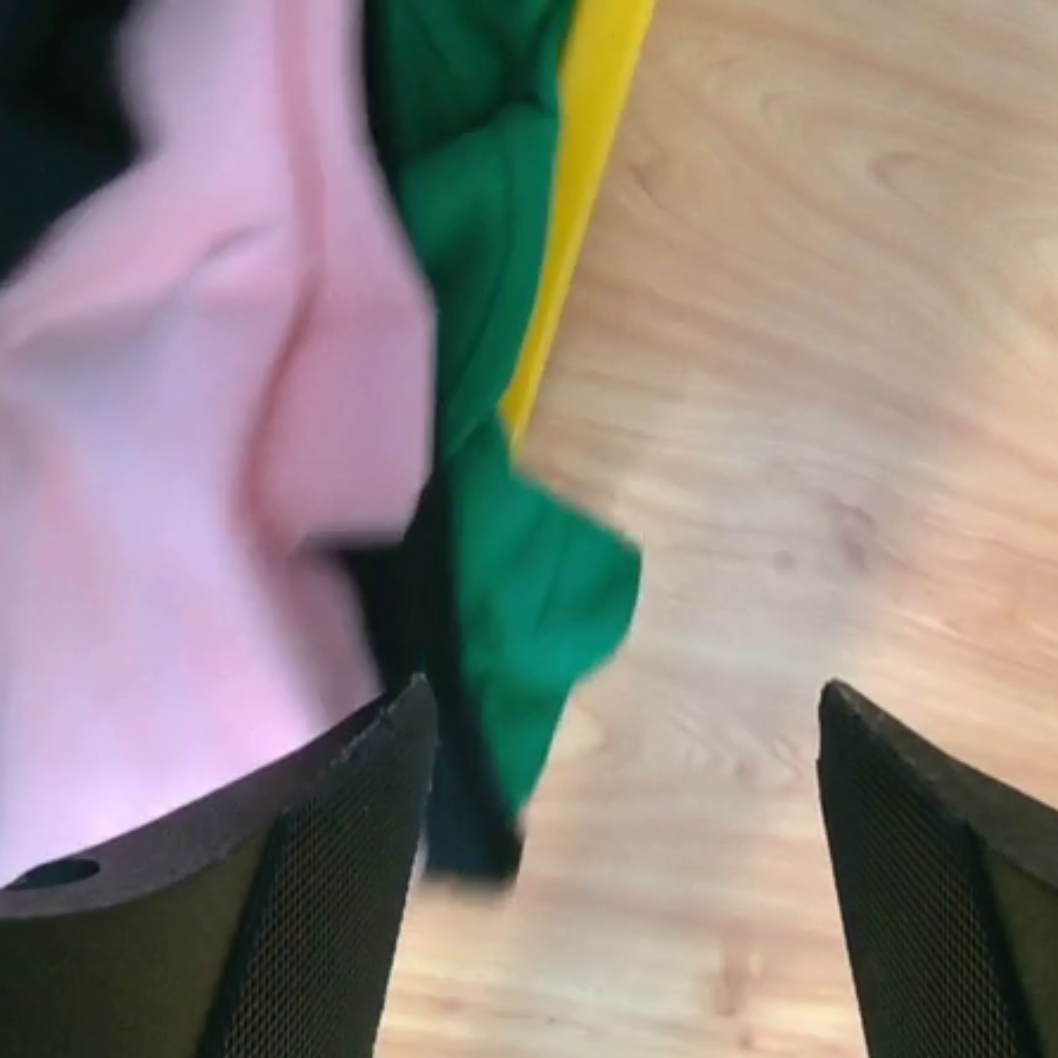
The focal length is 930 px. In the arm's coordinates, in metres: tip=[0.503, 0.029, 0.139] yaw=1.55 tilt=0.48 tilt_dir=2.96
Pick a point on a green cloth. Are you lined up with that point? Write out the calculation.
Green cloth: at (463, 107)
Where the gripper would land: (607, 597)
Offset right in the image ≈ -0.023 m
Offset up in the image ≈ 0.090 m
Image right, in the arm's axes = (cos(yaw), sin(yaw)) = (cos(1.55), sin(1.55)) = (0.021, 1.000)
Image up, in the arm's axes = (-sin(yaw), cos(yaw)) = (-1.000, 0.021)
Move = offset right × image right + offset up × image up = -0.023 × (0.021, 1.000) + 0.090 × (-1.000, 0.021) = (-0.090, -0.021) m
New position = tip + move = (0.503, 0.029) + (-0.090, -0.021) = (0.413, 0.008) m
Distance to move = √((-0.090)² + (-0.021)²) = 0.092 m
Lined up (within 0.02 m)? 0.092 ≥ 0.02, so no
